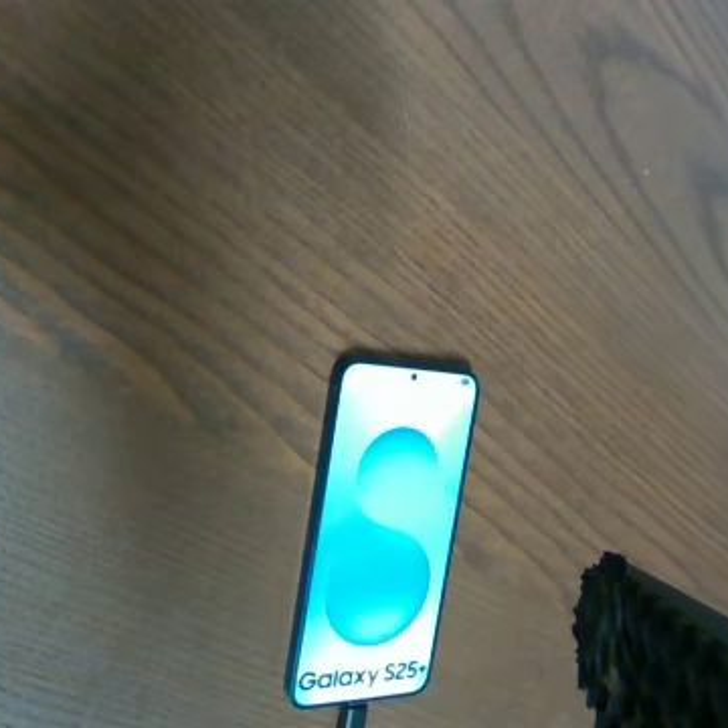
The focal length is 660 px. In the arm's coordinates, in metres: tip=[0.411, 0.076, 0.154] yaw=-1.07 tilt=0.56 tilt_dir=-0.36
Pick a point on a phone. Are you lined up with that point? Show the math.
Phone: pixel (401, 401)
Spot straight below the gripper: (75, 415)
Error right in the picture: about 0.137 m
Error up in the picture: about -0.002 m
Picture right, in the arm's axes = (cos(yaw), sin(yaw)) = (cos(-1.07), sin(-1.07)) = (0.480, -0.877)
Picture up, in the arm's axes = (-sin(yaw), cos(yaw)) = (0.877, 0.480)
Move = error right * picture right + error up * picture up = 0.137 * (0.480, -0.877) + (-0.002) * (0.877, 0.480) = (0.064, -0.121) m
Goal = tip + move = (0.411, 0.076) + (0.064, -0.121) = (0.475, -0.045) m
Length of the move = sqrt(0.064^2 + (-0.121)^2) = 0.137 m
Lined up (within 0.02 m)? 0.137 >= 0.02, so no
